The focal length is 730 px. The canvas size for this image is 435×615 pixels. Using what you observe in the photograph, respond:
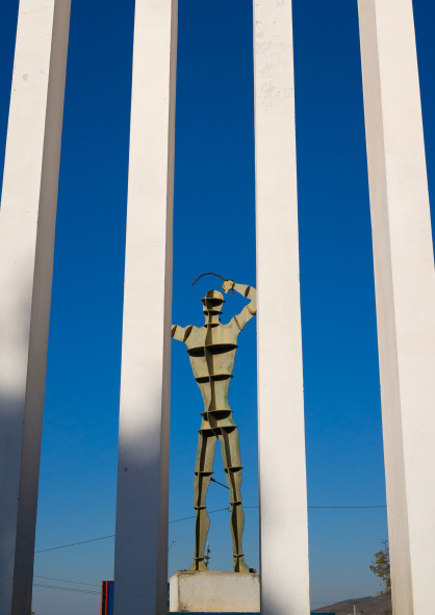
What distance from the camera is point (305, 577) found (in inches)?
185

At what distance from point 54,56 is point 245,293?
434 centimetres

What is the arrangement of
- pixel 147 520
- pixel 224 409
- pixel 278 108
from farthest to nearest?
pixel 224 409, pixel 278 108, pixel 147 520

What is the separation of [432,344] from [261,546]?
1.78m

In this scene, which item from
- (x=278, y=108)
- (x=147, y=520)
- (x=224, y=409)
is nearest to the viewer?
(x=147, y=520)

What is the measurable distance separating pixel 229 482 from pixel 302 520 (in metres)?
4.79

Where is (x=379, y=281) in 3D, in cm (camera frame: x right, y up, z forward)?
(127, 20, 574)

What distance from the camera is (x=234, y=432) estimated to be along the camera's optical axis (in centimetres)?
968

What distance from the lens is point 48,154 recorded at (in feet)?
19.7

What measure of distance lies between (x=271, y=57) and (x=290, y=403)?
2881 mm

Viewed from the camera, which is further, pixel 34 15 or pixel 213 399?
pixel 213 399

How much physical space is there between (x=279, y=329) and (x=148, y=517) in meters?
1.60

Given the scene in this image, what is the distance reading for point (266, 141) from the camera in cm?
581

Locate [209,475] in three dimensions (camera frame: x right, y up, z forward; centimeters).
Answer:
(-10, -225, 978)

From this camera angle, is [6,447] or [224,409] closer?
[6,447]

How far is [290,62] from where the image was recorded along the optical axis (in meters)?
6.05

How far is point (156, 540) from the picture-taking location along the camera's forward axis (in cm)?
483

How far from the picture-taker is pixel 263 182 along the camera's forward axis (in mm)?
5674

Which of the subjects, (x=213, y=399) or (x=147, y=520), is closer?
(x=147, y=520)

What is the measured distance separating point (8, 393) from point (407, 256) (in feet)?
9.86

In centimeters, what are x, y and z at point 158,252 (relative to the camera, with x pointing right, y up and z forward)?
(-45, 42, 560)

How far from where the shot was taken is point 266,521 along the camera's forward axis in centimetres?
484

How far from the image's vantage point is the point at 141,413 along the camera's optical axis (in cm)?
521
